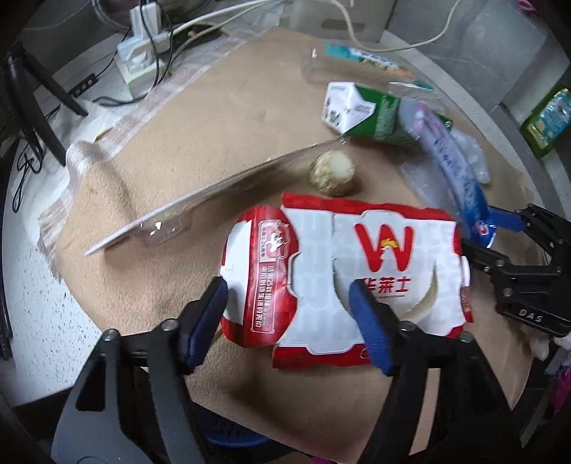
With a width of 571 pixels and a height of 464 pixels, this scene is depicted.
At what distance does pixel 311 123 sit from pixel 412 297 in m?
0.17

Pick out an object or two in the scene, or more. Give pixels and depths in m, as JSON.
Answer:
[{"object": "tan mat", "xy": [178, 150], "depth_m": 0.158}]

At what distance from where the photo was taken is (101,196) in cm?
11.7

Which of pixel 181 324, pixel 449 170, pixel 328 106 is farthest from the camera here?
pixel 328 106

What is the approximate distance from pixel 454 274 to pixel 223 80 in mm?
281

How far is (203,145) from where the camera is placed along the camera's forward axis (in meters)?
0.16

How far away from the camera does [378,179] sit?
0.577ft

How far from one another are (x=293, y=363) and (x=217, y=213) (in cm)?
10.4

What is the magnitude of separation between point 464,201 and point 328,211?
115mm

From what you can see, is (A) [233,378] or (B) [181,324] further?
(A) [233,378]

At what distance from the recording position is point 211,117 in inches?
6.92

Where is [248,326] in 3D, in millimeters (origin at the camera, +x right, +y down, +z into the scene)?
(-18, 48, 97)

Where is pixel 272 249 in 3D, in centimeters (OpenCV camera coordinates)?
(-0.7, 1.1, 10.2)

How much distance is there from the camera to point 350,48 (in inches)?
7.09

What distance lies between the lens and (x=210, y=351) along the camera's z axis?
10.6cm

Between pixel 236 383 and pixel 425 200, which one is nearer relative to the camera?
pixel 236 383

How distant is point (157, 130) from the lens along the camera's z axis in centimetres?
16.3

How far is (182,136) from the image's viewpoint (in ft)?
0.54
